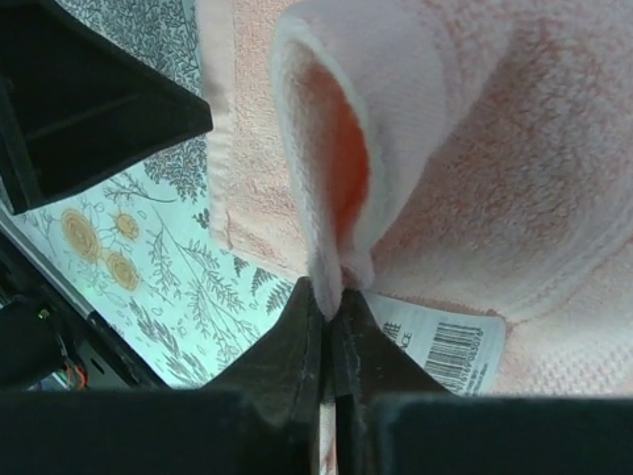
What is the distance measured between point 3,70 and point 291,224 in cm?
12.7

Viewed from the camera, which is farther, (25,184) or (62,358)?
(62,358)

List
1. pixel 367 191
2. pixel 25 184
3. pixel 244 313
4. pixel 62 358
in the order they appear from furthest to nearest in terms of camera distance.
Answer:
pixel 62 358 > pixel 244 313 > pixel 25 184 > pixel 367 191

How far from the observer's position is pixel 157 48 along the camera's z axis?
0.271m

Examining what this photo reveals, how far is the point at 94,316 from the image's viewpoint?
1.387ft

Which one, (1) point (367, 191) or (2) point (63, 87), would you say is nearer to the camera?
(1) point (367, 191)

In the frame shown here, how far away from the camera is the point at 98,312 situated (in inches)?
16.41

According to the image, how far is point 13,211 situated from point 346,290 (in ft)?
0.391

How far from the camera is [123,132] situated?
208mm

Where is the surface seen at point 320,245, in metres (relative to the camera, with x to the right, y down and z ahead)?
(0.001, 0.002, 0.122)

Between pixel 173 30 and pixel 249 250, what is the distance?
10.9cm

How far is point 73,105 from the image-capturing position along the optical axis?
0.193 metres

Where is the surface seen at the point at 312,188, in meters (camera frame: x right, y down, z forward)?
(-0.001, -0.010, 0.122)

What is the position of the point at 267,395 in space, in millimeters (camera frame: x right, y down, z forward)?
(-6, 20, 74)

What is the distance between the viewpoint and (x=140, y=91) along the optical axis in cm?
20.7

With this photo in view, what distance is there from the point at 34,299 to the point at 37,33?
0.302 m

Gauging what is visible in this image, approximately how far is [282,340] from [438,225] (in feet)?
0.227

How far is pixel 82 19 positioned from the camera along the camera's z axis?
0.293 m

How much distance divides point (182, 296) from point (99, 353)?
0.118m

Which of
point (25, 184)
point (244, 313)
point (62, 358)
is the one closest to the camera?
point (25, 184)

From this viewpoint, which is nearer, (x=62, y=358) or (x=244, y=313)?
(x=244, y=313)

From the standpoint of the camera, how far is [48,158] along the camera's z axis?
0.626 feet

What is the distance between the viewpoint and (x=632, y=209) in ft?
0.471
